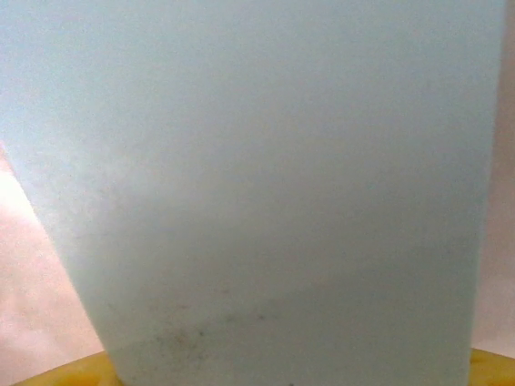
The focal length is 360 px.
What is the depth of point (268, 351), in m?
0.063
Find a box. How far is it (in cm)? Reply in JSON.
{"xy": [273, 182], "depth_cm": 5.1}
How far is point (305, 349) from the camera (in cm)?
6.2
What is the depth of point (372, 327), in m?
0.060
